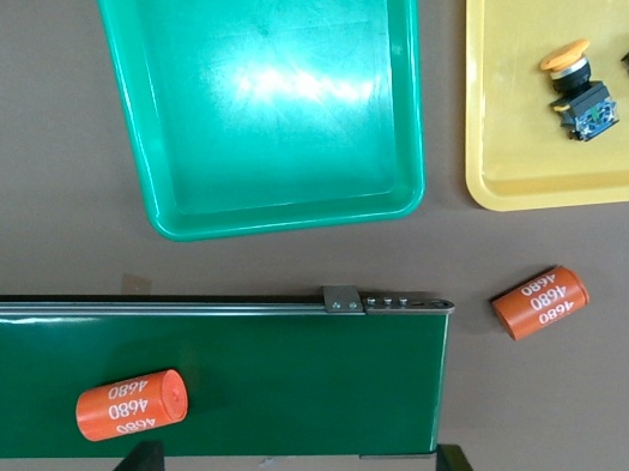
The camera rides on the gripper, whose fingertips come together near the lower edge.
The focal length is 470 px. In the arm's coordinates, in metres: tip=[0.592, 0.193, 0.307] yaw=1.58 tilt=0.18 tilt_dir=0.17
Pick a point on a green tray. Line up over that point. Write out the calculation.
Green tray: pixel (272, 110)
Where the gripper would land: (310, 256)
Gap right in the picture ≈ -0.031 m
Gap up in the picture ≈ 0.135 m
Picture right, in the arm's axes = (cos(yaw), sin(yaw)) = (cos(1.58), sin(1.58)) = (-0.009, 1.000)
Picture up, in the arm's axes = (-sin(yaw), cos(yaw)) = (-1.000, -0.009)
Move = gap right · picture right + gap up · picture up = -0.031 · (-0.009, 1.000) + 0.135 · (-1.000, -0.009) = (-0.135, -0.032) m
New position = tip + move = (0.592, 0.193) + (-0.135, -0.032) = (0.457, 0.161) m
Distance to move = √((-0.135)² + (-0.032)²) = 0.139 m
Lined up to begin with (within 0.02 m)? 0.139 ≥ 0.02, so no
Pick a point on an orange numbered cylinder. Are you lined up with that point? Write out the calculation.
Orange numbered cylinder: pixel (149, 402)
Where the gripper would land: (310, 256)
Gap right in the picture ≈ -0.140 m
Gap up in the picture ≈ -0.102 m
Picture right, in the arm's axes = (cos(yaw), sin(yaw)) = (cos(1.58), sin(1.58)) = (-0.009, 1.000)
Picture up, in the arm's axes = (-sin(yaw), cos(yaw)) = (-1.000, -0.009)
Move = gap right · picture right + gap up · picture up = -0.140 · (-0.009, 1.000) + (-0.102) · (-1.000, -0.009) = (0.103, -0.139) m
New position = tip + move = (0.592, 0.193) + (0.103, -0.139) = (0.695, 0.054) m
Distance to move = √(0.103² + (-0.139)²) = 0.173 m
Lined up (within 0.02 m)? 0.173 ≥ 0.02, so no
